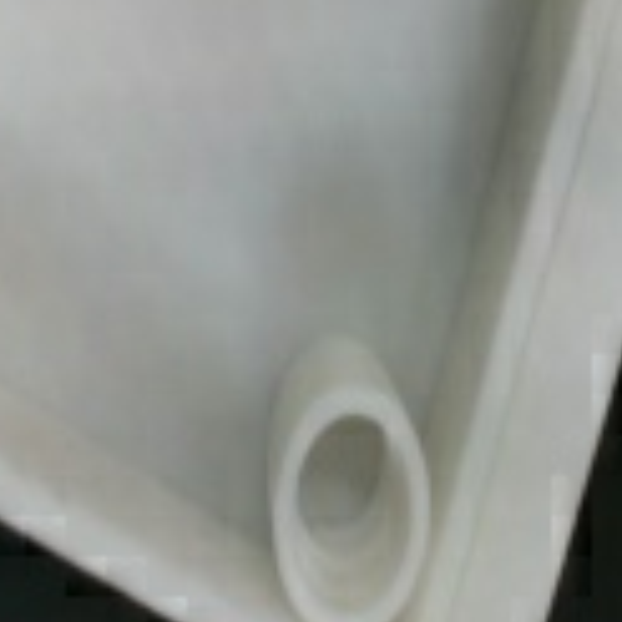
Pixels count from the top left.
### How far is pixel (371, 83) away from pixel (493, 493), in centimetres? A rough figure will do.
Somewhere around 6 cm.

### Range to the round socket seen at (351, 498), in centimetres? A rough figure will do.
19 cm, roughly.

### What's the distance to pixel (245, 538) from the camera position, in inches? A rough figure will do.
Close to 8 in.

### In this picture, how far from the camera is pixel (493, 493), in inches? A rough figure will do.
The camera is 7 in from pixel (493, 493).

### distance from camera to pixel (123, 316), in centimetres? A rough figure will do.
Approximately 18 cm.

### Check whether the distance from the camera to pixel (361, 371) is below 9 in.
Yes

